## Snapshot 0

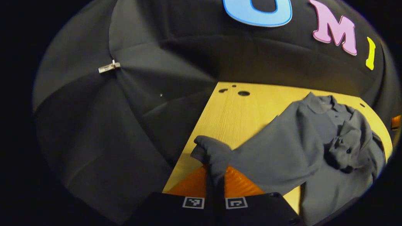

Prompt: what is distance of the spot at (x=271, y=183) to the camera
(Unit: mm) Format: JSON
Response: {"answer_mm": 170}

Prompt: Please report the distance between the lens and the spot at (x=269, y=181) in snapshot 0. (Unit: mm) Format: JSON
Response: {"answer_mm": 176}

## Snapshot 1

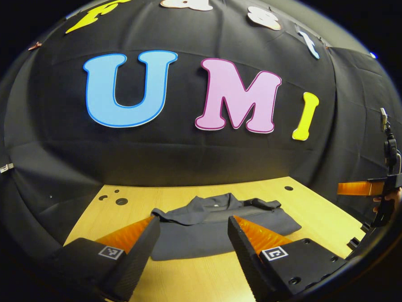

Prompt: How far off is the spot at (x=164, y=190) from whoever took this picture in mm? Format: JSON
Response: {"answer_mm": 627}

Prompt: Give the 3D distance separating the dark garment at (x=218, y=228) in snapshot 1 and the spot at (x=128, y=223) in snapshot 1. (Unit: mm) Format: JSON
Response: {"answer_mm": 305}

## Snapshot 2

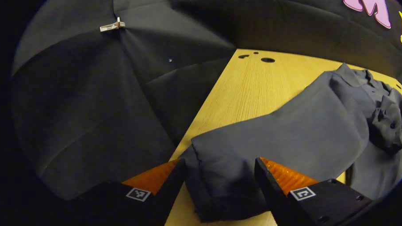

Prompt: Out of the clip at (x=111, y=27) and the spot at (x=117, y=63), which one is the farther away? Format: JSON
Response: {"answer": "spot at (x=117, y=63)"}

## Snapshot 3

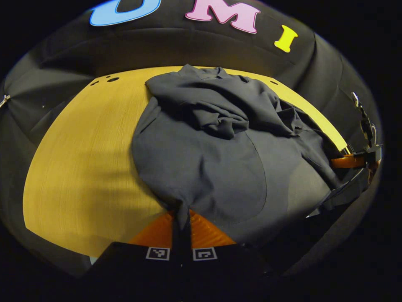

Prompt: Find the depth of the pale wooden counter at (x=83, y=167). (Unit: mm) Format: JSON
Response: {"answer_mm": 148}

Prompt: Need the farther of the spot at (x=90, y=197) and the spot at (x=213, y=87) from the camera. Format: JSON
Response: {"answer": "spot at (x=213, y=87)"}

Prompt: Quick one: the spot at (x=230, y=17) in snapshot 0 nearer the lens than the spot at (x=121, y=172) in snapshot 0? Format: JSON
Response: {"answer": true}

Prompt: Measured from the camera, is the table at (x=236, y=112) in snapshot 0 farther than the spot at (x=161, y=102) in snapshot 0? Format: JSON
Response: {"answer": false}

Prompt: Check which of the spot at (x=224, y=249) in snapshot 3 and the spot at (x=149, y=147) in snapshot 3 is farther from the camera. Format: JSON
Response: {"answer": "spot at (x=149, y=147) in snapshot 3"}

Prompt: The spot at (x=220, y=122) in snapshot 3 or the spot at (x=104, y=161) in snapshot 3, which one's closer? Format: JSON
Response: {"answer": "spot at (x=104, y=161) in snapshot 3"}

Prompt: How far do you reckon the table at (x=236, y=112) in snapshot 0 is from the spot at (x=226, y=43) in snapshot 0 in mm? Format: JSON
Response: {"answer_mm": 331}

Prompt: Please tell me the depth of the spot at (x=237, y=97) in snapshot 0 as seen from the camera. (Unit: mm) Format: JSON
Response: {"answer_mm": 499}

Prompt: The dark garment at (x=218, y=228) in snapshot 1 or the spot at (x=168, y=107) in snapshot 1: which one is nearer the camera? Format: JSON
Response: {"answer": "dark garment at (x=218, y=228) in snapshot 1"}

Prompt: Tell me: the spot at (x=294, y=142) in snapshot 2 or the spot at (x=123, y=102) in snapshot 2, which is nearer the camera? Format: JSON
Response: {"answer": "spot at (x=294, y=142) in snapshot 2"}

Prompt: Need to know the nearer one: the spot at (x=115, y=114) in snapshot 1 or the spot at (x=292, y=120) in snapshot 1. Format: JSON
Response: {"answer": "spot at (x=115, y=114) in snapshot 1"}

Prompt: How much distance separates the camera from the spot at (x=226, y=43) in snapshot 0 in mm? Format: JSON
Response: {"answer_mm": 438}

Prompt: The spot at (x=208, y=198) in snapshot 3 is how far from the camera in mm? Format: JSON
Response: {"answer_mm": 147}

